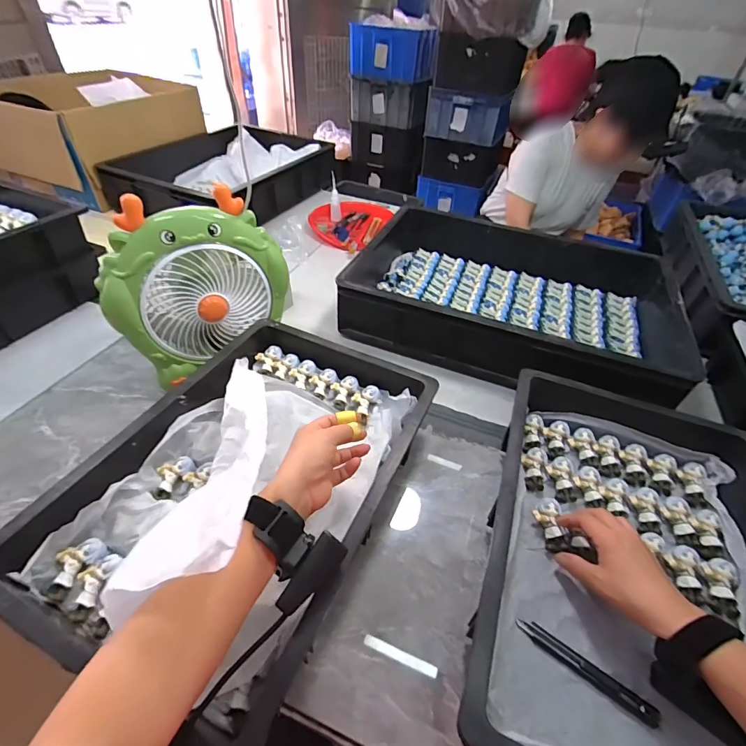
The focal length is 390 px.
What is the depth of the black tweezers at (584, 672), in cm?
38.1
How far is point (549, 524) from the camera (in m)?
0.462
